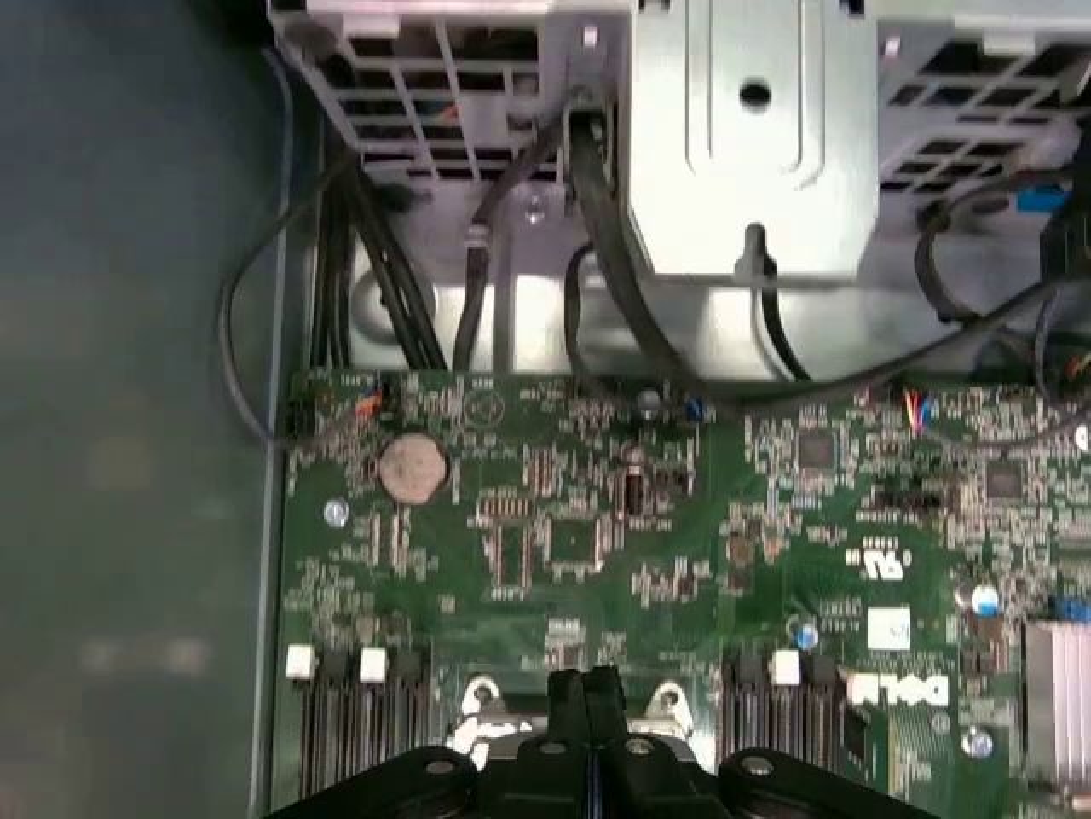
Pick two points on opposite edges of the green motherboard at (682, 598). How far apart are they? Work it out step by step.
Actual size ≈ 23.9 cm
Edge pixels: (279, 587), (1056, 610)
Apparent size = √((1056 - 279)² + (610 - 587)²) = 777 px
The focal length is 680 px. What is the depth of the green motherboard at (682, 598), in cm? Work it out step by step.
Distance from the camera = focal length × actual size / apparent size = 680 × 23.9 / 777 = 20.9 cm
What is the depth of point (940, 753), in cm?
20.3
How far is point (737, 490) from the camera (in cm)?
20.9
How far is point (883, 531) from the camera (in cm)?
20.8
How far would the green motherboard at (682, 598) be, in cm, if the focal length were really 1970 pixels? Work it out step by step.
Distance from the camera = focal length × actual size / apparent size = 1970 × 23.9 / 777 = 60.6 cm
